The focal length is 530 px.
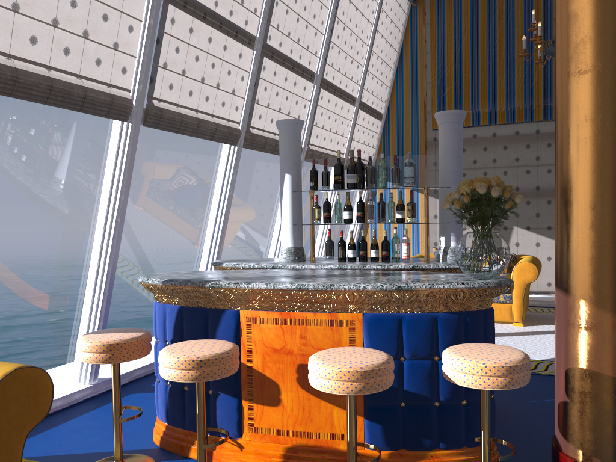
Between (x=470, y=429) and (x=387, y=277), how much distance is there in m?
0.93

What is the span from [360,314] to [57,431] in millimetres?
2319

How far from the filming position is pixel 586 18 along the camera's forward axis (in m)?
2.59

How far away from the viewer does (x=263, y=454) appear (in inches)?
118

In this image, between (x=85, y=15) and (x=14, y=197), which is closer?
(x=85, y=15)

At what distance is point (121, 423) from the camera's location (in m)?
3.01

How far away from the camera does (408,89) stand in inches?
364

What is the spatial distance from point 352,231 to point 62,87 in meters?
2.21

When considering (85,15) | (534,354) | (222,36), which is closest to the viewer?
(85,15)

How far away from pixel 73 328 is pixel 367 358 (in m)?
24.4

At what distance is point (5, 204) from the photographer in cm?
2124

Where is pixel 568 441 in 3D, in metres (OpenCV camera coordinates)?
(1.28, 1.06, 2.75)

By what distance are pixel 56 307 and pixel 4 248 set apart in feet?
11.0

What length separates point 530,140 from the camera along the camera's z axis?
8546 millimetres

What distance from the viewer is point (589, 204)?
2.61 meters

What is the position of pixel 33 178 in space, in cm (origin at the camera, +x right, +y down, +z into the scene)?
(-1179, -238, 2199)

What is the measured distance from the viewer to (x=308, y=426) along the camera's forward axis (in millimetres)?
2934

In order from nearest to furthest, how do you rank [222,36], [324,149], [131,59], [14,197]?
[131,59], [222,36], [324,149], [14,197]

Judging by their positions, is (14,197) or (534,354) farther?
(14,197)

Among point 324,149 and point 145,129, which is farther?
point 145,129

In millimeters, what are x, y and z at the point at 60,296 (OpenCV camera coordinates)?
(-11194, 2601, 23061)

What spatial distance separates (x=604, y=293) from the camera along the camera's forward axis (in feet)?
8.48

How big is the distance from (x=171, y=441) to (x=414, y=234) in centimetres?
224
